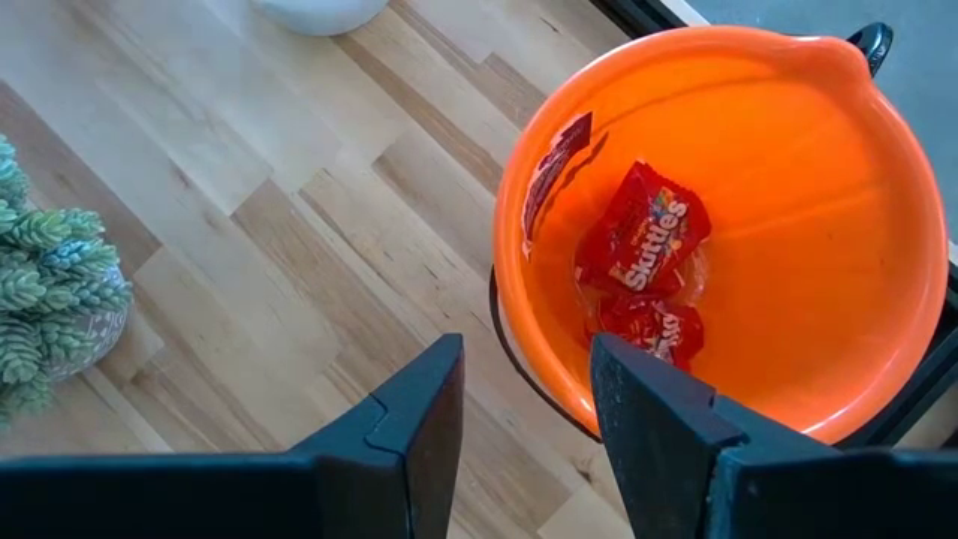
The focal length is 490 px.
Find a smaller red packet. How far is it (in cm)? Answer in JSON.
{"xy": [656, 324], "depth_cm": 28.2}
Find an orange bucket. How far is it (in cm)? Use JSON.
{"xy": [750, 110], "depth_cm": 21.0}
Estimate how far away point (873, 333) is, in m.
0.190
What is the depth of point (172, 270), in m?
0.322
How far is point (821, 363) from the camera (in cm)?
20.2
